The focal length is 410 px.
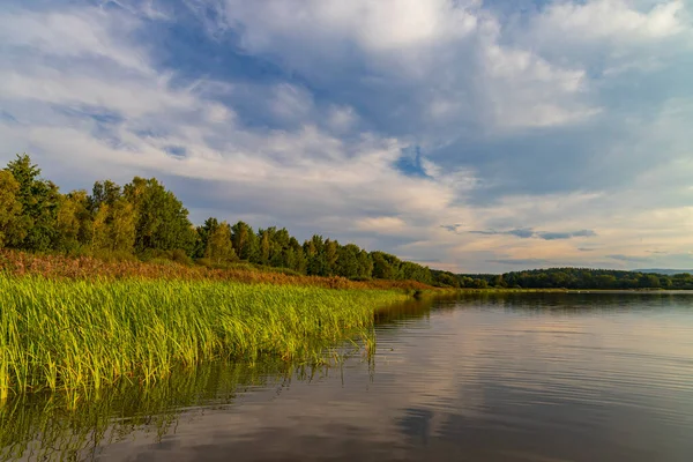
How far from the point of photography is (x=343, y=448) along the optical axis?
566cm

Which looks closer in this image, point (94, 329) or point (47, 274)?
point (94, 329)

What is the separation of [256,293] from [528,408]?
13.0m

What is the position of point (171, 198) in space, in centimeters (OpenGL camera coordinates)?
(-3232, 608, -7506)

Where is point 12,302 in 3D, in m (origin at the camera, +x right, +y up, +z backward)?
(-7.55, -1.60, -9.18)

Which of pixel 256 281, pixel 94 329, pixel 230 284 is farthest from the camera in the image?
pixel 256 281

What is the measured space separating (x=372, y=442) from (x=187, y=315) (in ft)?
25.7

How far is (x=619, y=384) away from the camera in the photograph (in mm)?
9766

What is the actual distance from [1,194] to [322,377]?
46409 mm

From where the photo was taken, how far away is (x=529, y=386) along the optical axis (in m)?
9.36

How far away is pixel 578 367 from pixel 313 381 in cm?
775

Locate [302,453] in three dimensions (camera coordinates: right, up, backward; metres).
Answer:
(-0.60, -3.00, -5.48)

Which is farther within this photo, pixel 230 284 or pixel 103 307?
pixel 230 284

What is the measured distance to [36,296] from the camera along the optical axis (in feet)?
32.7

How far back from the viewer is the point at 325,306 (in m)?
20.1

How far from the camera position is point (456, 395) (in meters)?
8.41

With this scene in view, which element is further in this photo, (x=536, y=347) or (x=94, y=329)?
(x=536, y=347)

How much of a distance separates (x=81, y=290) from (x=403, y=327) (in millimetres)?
14976

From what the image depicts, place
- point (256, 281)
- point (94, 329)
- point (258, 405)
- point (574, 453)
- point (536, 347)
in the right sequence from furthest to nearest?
point (256, 281) → point (536, 347) → point (94, 329) → point (258, 405) → point (574, 453)

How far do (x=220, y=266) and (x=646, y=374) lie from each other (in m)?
56.6

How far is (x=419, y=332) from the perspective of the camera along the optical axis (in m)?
19.9

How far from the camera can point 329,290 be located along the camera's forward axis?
3272 centimetres

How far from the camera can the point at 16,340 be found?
757 cm
